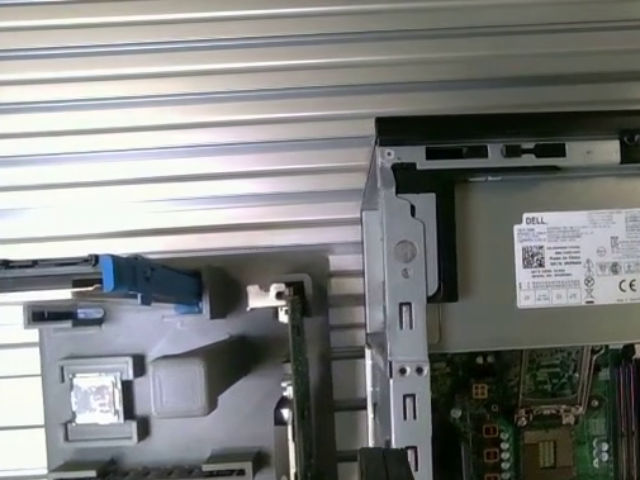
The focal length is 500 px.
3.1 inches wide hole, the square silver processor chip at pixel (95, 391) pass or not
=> yes
